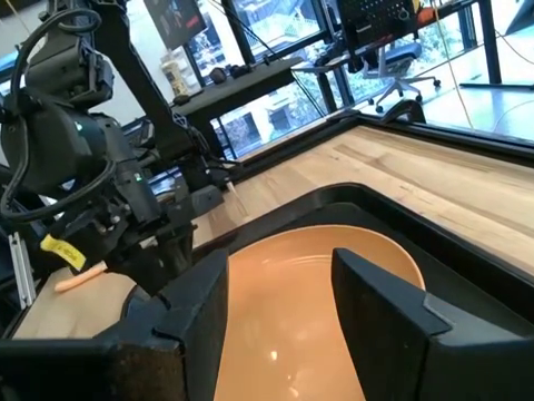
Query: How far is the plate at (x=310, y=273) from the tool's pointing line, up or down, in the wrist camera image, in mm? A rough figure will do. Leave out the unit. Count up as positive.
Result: -156
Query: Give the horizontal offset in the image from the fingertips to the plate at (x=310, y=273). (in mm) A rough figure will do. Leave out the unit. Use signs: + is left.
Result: -55
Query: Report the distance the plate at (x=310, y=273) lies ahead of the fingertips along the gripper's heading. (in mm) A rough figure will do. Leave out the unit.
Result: 245
